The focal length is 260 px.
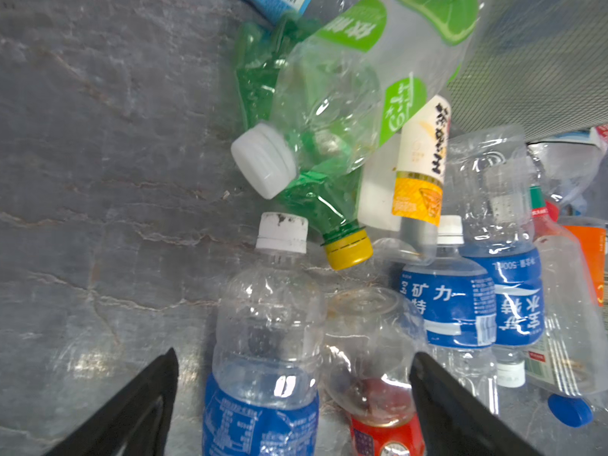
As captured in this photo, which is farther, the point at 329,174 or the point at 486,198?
the point at 486,198

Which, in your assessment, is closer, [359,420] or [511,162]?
[359,420]

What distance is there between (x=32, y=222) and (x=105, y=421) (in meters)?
0.13

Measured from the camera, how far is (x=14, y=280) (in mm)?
126

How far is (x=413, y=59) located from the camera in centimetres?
12.5

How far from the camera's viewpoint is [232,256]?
177 mm

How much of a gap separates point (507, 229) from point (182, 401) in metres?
0.27

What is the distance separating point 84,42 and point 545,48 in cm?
29.0

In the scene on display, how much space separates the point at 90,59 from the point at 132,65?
0.02m

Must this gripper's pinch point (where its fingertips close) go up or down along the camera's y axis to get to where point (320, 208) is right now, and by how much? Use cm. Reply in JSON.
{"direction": "up", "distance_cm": 6.1}

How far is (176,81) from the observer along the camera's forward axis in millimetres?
163

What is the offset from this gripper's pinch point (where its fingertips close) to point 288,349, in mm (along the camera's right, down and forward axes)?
(-1, 12, 46)

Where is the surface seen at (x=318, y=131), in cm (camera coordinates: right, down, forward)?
(0.7, -4.3, 12.2)

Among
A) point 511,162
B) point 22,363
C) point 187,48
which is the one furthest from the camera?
point 511,162

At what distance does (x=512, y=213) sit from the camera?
218mm

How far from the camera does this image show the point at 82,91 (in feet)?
0.46

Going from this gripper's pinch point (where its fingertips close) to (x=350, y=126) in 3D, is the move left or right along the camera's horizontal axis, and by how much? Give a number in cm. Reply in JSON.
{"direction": "right", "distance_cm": 2.9}

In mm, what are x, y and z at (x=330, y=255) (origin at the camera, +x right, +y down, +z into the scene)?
(17, 16, 170)

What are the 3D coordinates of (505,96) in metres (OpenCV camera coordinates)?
(0.158, -0.097, 0.213)

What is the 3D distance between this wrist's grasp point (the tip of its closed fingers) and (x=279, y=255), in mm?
71

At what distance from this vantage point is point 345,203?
0.17m

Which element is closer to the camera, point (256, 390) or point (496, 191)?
point (256, 390)

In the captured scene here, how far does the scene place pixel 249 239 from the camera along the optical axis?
0.18 metres

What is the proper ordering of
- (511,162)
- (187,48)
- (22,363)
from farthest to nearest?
(511,162) > (187,48) > (22,363)

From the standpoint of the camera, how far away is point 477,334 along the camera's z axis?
0.18m

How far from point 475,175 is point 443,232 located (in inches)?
2.33
